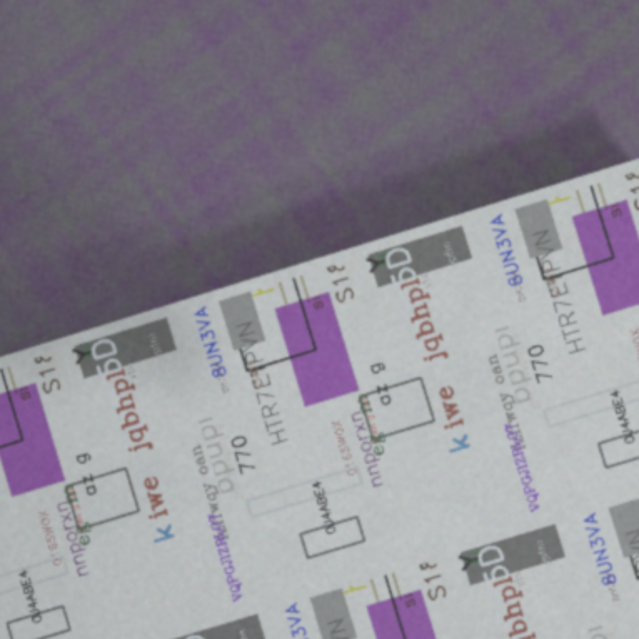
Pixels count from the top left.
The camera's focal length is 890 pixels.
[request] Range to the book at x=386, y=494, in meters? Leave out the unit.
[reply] 0.212
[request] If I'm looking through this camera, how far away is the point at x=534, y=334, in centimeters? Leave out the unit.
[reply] 20.8
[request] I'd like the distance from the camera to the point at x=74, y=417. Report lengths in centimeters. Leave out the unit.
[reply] 21.7
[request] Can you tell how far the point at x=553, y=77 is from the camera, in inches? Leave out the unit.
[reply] 9.0
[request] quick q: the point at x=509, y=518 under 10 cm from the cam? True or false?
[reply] False
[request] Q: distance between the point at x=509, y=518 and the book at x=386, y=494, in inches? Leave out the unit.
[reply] 1.2
